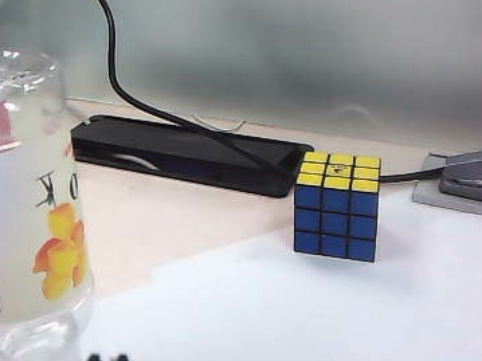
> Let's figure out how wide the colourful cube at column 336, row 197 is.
about 56 millimetres
